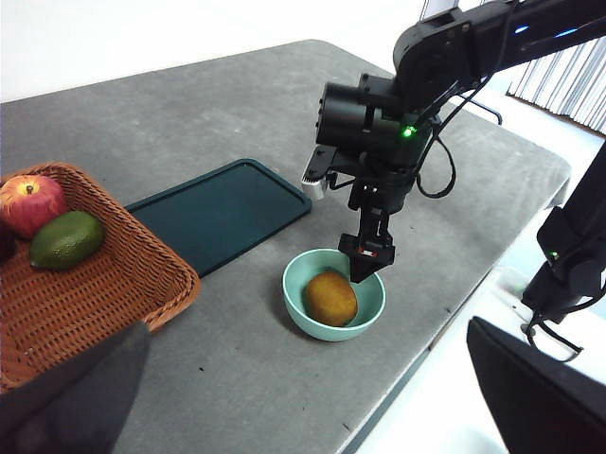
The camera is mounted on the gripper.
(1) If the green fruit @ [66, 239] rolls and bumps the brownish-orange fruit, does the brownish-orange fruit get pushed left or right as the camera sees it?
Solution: right
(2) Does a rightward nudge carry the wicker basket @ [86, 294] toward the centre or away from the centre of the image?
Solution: toward the centre
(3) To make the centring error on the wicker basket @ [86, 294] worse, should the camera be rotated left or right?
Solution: right
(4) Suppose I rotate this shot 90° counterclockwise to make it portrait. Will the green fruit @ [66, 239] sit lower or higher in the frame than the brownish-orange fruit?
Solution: lower
